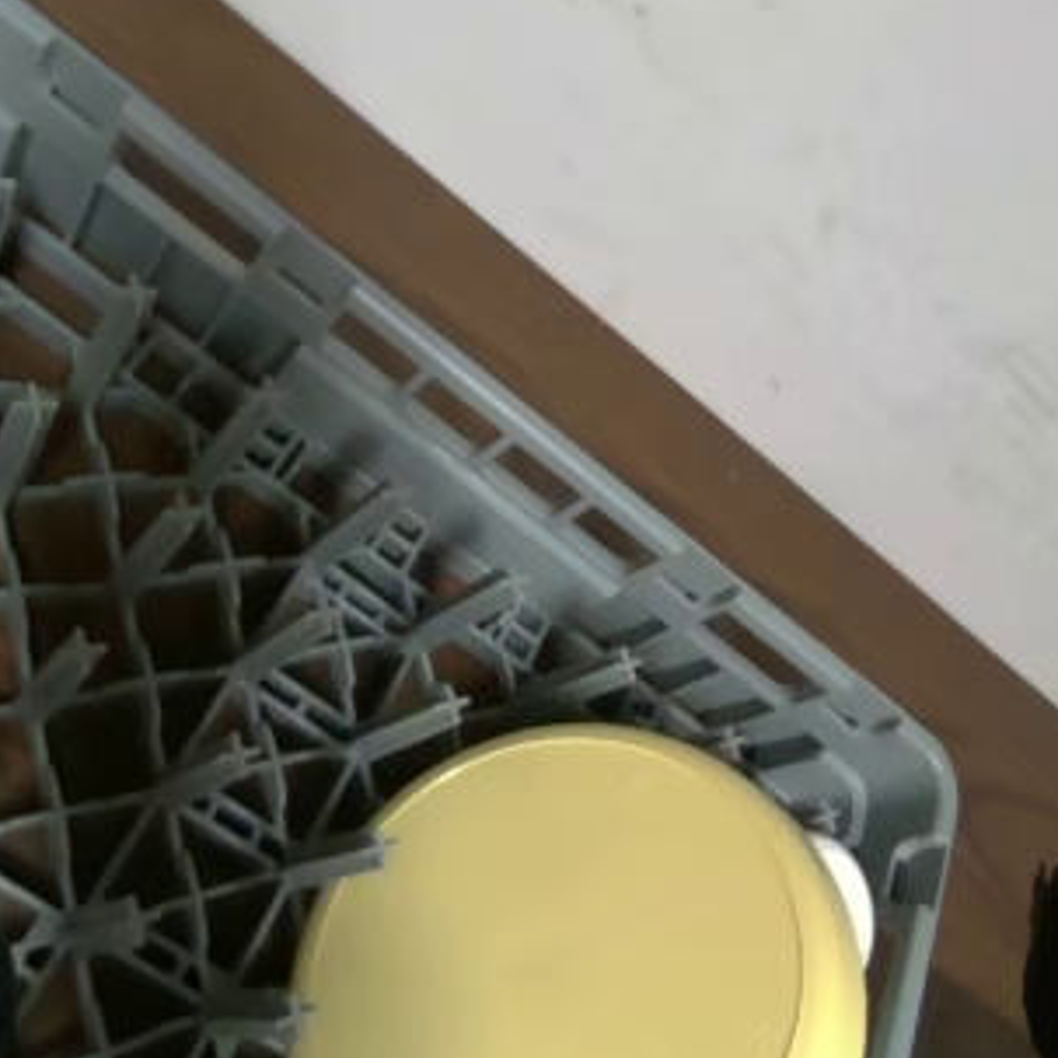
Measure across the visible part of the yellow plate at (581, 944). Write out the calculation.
Actual size ≈ 17.6 cm
Edges: (305, 939), (867, 939)
Size in the image = 867 − 305 = 562 px
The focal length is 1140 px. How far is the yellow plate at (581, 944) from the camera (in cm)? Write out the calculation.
Distance from the camera = focal length × actual size ÷ size in the image = 1140 × 17.6 ÷ 562 = 35.7 cm
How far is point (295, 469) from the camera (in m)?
0.47
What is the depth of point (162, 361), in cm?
45.2
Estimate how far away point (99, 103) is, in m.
0.39
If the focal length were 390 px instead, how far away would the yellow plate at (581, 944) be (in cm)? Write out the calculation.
Distance from the camera = focal length × actual size ÷ size in the image = 390 × 17.6 ÷ 562 = 12.2 cm
